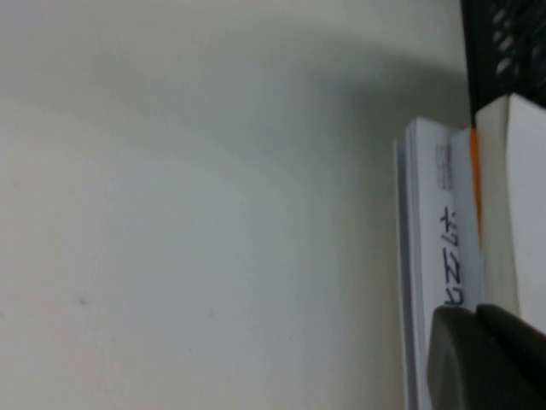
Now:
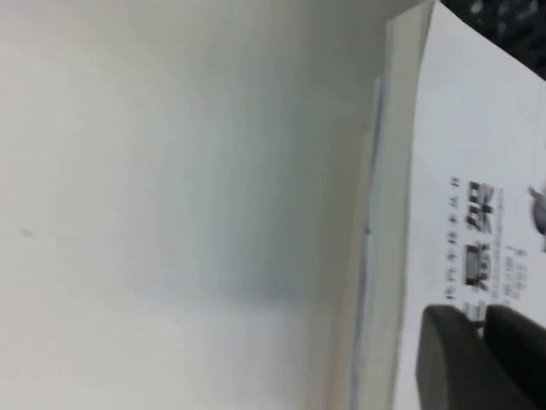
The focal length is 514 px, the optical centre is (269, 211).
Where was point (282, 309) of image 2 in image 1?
[337, 375]
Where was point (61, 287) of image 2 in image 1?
[122, 353]
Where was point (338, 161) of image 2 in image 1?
[384, 227]
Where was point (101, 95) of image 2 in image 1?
[154, 187]
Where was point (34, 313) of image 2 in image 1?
[99, 376]
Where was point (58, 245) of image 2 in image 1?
[119, 316]
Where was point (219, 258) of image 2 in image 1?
[267, 323]
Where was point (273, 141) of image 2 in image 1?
[314, 212]
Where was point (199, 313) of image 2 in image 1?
[249, 378]
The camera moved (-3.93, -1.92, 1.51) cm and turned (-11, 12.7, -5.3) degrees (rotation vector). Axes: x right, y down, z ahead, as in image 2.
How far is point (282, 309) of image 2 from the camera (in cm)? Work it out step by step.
Same point in image 1: (337, 375)
Lens distortion: small
With the camera's turn undone = (337, 375) rotated by (11, -12.7, 5.3) degrees = (212, 271)
Shift in x = 212 - 282 = -70 px
Pixels from centre = 212 - 269 = -57 px
Depth = (focal length * move right - pixels from centre * move ahead) / shift = (514 * (-3.93) - (-57) * 1.51) / (-70) = (-2020.02 - (-86.07)) / (-70) = -1933.95 / (-70) = 27.6 cm
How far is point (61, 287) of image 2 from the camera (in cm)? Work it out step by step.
Same point in image 1: (122, 353)
Lens distortion: small
With the camera's turn undone = (122, 353) rotated by (11, -12.7, 5.3) degrees = (-14, 239)
Shift in x = -14 - 61 = -75 px
Pixels from centre = -14 - 269 = -283 px
Depth = (focal length * move right - pixels from centre * move ahead) / shift = (514 * (-3.93) - (-283) * 1.51) / (-75) = (-2020.02 - (-427.33)) / (-75) = -1592.69 / (-75) = 21.2 cm
